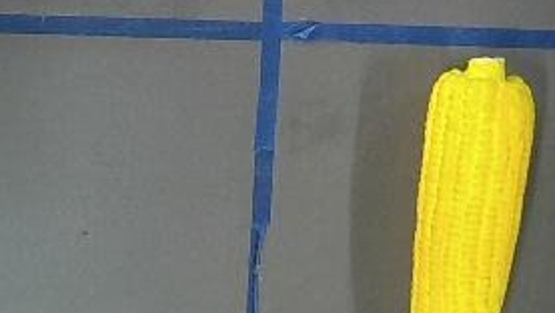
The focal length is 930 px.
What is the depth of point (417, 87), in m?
0.483
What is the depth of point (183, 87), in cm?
48.3
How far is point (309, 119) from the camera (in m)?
0.485
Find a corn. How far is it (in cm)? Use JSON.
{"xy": [477, 151], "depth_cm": 44.4}
